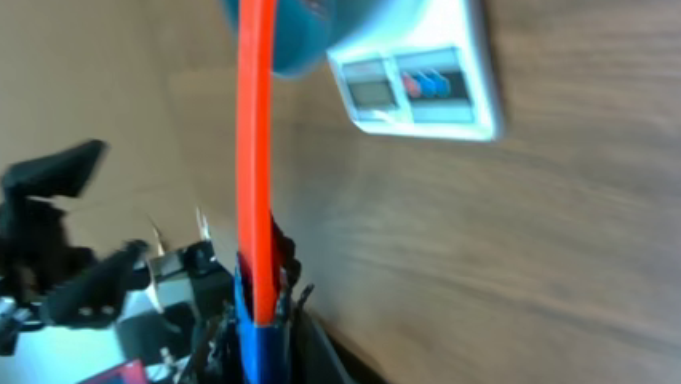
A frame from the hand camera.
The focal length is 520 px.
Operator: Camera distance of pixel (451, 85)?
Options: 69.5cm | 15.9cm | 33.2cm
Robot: 33.2cm
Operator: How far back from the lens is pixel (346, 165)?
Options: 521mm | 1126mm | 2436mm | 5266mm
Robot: 521mm
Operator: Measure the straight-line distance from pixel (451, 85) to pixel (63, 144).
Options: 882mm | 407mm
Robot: 882mm
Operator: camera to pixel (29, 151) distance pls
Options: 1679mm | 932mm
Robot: 932mm
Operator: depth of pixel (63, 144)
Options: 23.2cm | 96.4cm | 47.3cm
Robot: 96.4cm
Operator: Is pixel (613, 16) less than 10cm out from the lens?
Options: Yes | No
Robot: No
